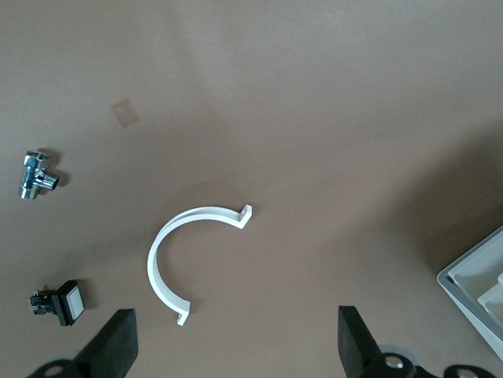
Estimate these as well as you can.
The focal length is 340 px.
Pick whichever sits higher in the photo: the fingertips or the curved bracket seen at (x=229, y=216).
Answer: the curved bracket seen at (x=229, y=216)
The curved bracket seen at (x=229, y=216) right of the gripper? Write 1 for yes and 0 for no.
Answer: 0
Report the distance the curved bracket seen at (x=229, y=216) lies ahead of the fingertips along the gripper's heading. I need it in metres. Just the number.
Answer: 0.276
